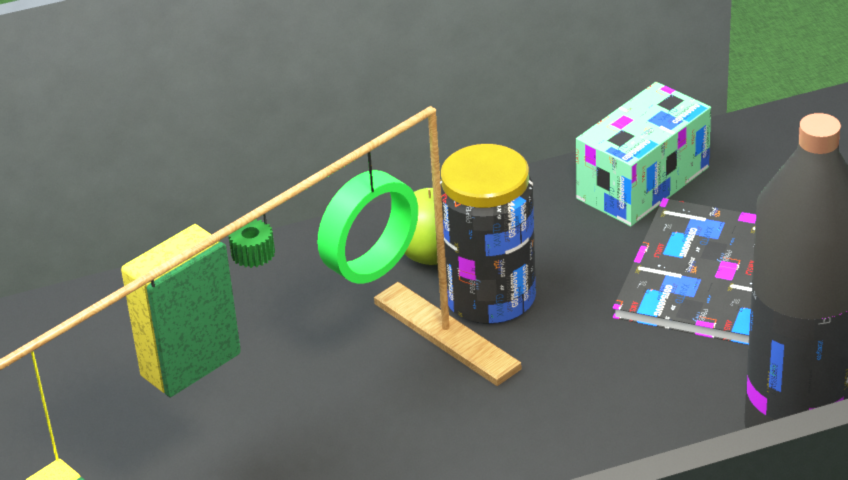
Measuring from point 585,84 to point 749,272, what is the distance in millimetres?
601

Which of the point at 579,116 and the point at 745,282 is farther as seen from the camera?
the point at 579,116

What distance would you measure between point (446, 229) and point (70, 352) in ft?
1.184

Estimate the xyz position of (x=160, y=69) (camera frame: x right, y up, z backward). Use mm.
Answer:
(-284, 184, -2252)

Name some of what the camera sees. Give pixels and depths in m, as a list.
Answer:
- jar [488,233]: 1.817 m
- gear [252,244]: 1.620 m

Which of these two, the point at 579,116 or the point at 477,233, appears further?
the point at 579,116

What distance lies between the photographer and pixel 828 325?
1644 mm

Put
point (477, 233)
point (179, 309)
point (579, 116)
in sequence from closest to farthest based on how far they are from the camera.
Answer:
point (179, 309)
point (477, 233)
point (579, 116)

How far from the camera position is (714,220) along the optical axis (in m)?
1.968

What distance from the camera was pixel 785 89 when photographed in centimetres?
338.9

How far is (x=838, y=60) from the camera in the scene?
11.300ft

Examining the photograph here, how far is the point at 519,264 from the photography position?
1.852 meters

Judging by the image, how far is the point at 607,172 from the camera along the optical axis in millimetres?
1971

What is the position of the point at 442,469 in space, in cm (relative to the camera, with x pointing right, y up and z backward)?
(1.5, -19.2, -175.0)

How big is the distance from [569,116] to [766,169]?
47.1 centimetres

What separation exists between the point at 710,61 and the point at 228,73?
598mm

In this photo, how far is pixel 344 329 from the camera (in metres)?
1.895

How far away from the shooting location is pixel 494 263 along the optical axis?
1838 mm
